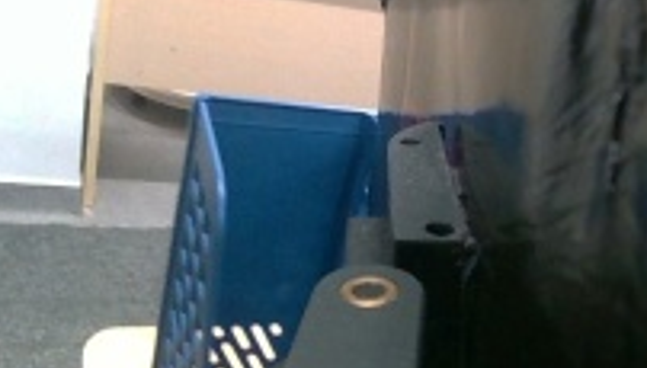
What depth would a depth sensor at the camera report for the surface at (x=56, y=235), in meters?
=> 1.59 meters
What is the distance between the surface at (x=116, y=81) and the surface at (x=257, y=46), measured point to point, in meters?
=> 0.31 meters
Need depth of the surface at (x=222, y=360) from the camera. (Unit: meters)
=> 0.40 meters
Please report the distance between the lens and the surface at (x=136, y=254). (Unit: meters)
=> 1.60 meters
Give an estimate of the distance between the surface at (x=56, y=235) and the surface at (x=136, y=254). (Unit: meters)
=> 0.18 meters
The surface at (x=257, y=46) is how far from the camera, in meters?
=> 1.57 meters
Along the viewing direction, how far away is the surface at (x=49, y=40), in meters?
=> 1.45 meters
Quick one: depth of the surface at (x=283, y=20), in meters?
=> 1.55 meters
